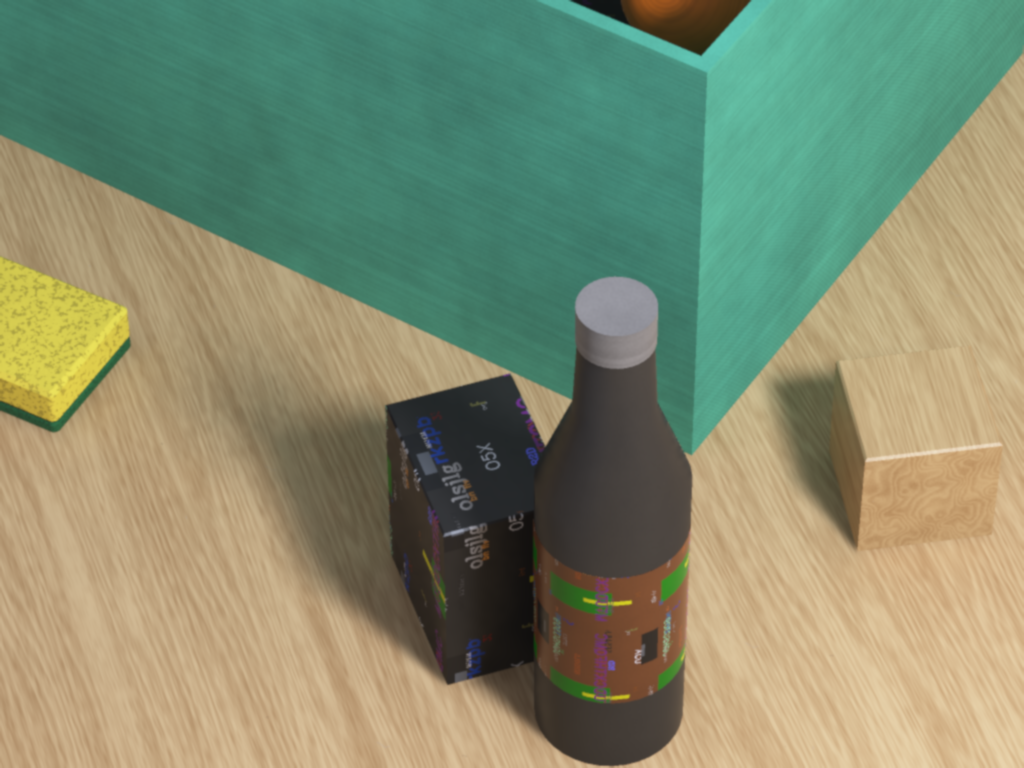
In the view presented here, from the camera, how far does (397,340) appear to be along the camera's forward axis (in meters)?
1.791

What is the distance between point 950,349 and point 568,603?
0.773 ft

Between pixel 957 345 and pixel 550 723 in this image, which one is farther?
pixel 957 345

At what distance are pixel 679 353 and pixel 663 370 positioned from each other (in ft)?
0.053

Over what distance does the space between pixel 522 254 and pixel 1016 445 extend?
22.7 centimetres

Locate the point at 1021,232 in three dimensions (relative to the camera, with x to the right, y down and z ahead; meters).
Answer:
(0.228, -0.068, 1.835)

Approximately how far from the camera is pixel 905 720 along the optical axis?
1.645 meters

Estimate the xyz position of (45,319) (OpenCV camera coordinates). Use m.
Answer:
(-0.201, -0.028, 1.766)

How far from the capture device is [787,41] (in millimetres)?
1644

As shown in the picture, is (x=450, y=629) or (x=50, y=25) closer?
(x=450, y=629)

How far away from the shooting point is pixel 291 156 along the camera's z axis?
5.797 ft

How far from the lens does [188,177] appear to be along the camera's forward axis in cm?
181.9

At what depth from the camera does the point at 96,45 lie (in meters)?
1.795

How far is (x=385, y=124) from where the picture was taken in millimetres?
1716

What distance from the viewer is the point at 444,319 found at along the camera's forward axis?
1.780 meters

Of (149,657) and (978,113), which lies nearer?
(149,657)

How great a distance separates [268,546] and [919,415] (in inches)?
10.84
